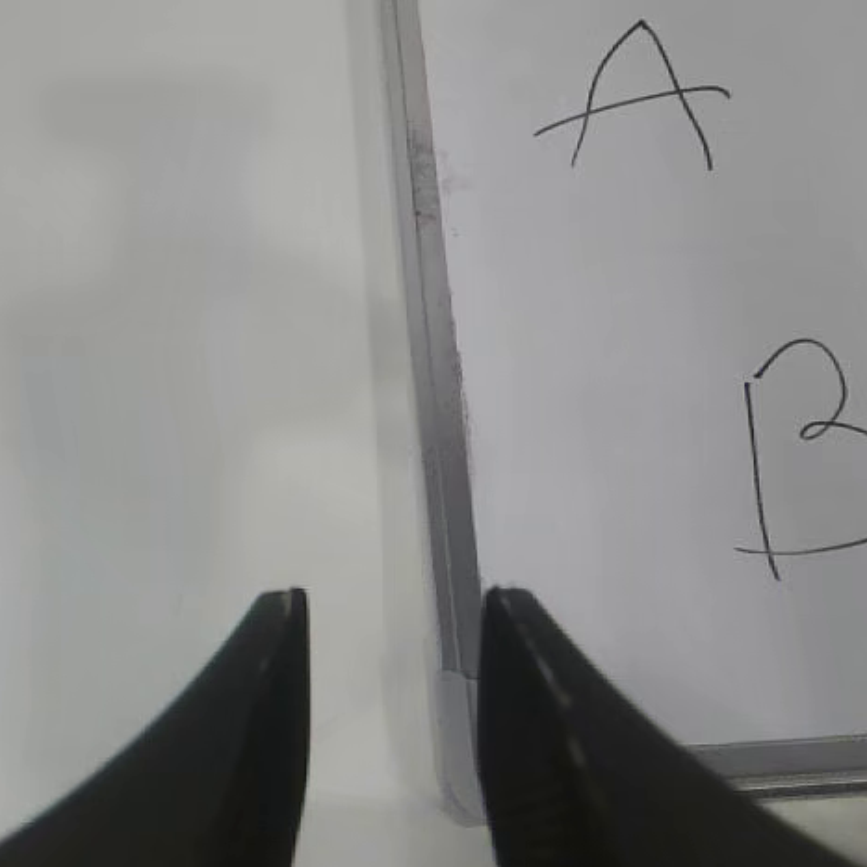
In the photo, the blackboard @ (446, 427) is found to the right of the gripper.
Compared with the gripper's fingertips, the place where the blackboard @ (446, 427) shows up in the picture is higher.
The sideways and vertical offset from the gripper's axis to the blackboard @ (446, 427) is 2.6 cm to the right and 7.1 cm down.
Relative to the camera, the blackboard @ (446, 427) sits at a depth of 38.7 cm.
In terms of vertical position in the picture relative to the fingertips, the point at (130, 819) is further down.
